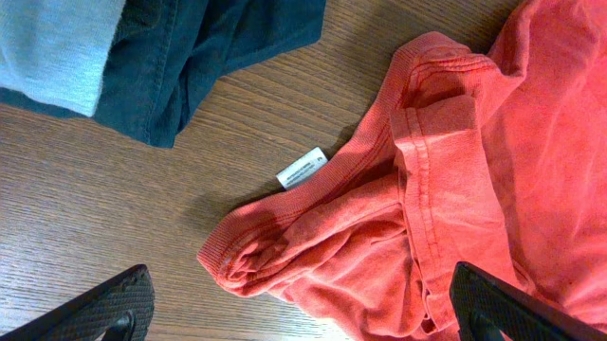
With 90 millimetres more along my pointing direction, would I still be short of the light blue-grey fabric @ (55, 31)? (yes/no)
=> no
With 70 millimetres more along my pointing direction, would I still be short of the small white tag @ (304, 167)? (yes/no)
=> yes
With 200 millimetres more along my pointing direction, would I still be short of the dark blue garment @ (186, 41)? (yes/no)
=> no
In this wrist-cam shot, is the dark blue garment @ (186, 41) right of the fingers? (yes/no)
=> no
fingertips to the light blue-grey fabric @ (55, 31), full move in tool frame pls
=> left 3.1 inches, then up 2.7 inches, then forward 1.4 inches
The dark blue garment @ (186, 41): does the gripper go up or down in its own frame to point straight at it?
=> up
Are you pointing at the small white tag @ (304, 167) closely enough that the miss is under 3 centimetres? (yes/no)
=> yes
